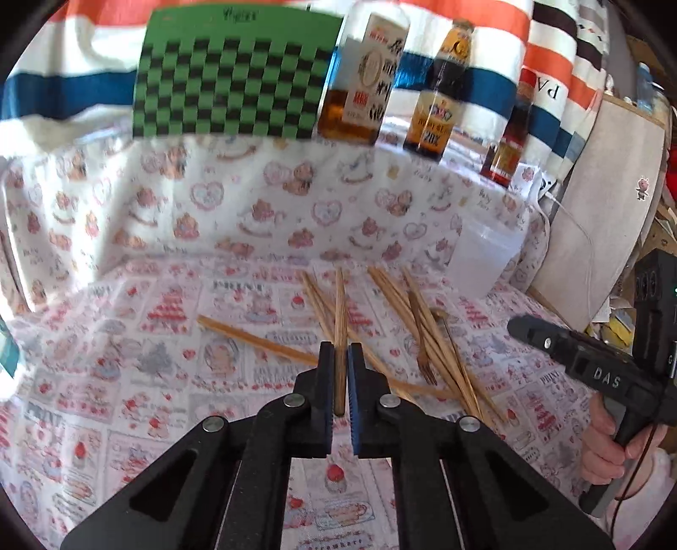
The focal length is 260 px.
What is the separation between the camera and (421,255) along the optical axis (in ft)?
1.247

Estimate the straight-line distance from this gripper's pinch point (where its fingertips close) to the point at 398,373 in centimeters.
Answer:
10.3

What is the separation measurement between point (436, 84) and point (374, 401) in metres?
0.372

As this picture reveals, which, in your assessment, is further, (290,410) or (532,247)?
(532,247)

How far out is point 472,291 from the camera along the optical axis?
1.114 ft

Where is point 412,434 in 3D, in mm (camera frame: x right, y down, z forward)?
(22, 44, 63)

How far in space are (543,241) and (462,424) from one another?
0.556 metres

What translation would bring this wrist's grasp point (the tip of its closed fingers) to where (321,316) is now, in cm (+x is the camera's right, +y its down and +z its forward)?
(-1.4, -0.3, 11.5)

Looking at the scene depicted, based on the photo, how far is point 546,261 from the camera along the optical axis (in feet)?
1.414

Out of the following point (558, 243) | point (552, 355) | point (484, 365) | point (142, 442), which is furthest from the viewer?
point (558, 243)

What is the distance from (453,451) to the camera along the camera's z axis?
0.201ft

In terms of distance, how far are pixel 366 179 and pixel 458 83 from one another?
0.205 m

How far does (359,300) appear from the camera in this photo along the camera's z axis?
279 millimetres

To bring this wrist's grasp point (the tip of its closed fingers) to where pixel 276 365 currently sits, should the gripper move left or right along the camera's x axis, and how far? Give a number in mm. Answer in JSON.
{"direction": "left", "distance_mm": 46}

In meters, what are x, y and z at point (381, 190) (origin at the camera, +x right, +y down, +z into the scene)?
(0.053, -0.109, 0.292)

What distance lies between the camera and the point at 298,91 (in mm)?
178

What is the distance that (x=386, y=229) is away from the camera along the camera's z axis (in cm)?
33.1

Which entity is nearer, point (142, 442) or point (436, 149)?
point (142, 442)

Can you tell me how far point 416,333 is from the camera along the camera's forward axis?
250mm

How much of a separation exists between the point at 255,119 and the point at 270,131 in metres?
0.019

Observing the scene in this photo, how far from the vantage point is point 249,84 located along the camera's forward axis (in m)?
0.162

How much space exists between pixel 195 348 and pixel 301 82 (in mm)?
238

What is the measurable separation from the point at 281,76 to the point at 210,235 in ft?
0.583

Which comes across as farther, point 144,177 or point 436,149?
point 436,149

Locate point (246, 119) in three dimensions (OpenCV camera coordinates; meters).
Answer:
(-0.078, -0.141, 0.183)

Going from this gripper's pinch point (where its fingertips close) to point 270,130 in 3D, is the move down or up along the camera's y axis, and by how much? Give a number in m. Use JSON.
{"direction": "up", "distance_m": 0.169}

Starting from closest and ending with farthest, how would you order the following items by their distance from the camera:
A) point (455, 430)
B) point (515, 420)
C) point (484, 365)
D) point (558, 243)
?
1. point (455, 430)
2. point (515, 420)
3. point (484, 365)
4. point (558, 243)
